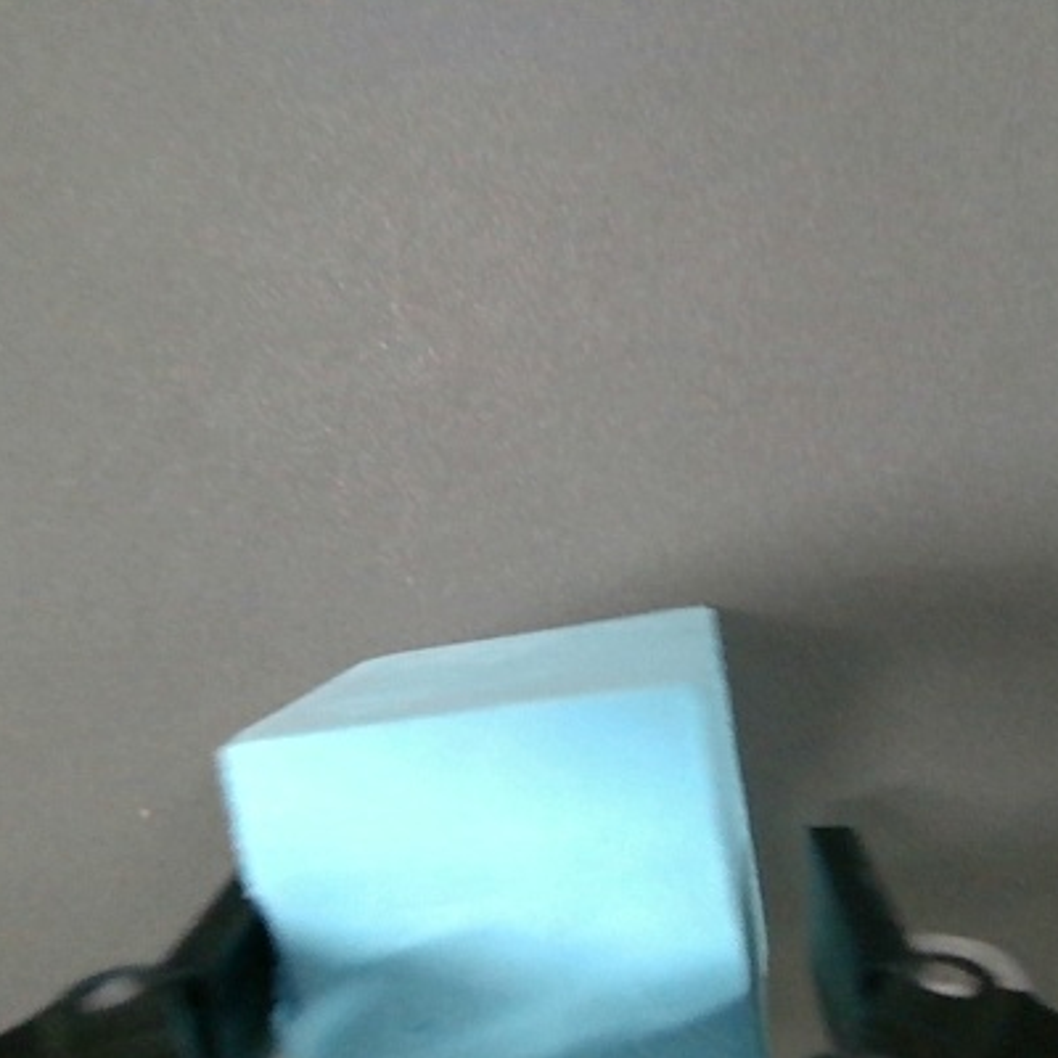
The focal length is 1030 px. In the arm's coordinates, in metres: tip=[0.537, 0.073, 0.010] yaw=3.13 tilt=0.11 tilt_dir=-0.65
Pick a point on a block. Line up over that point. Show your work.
Block: at (506, 884)
Where the gripper would land: (565, 912)
Error right in the picture ≈ 0.001 m
Error up in the picture ≈ 0.021 m
Picture right, in the arm's axes = (cos(yaw), sin(yaw)) = (cos(3.13), sin(3.13)) = (-1.000, 0.012)
Picture up, in the arm's axes = (-sin(yaw), cos(yaw)) = (-0.012, -1.000)
Move = error right × picture right + error up × picture up = 0.001 × (-1.000, 0.012) + 0.021 × (-0.012, -1.000) = (-0.001, -0.021) m
Goal = tip + move = (0.537, 0.073) + (-0.001, -0.021) = (0.536, 0.052) m
Length of the move = √((-0.001)² + (-0.021)²) = 0.021 m
Already lined up (within 0.02 m)? 0.021 ≥ 0.02, so no
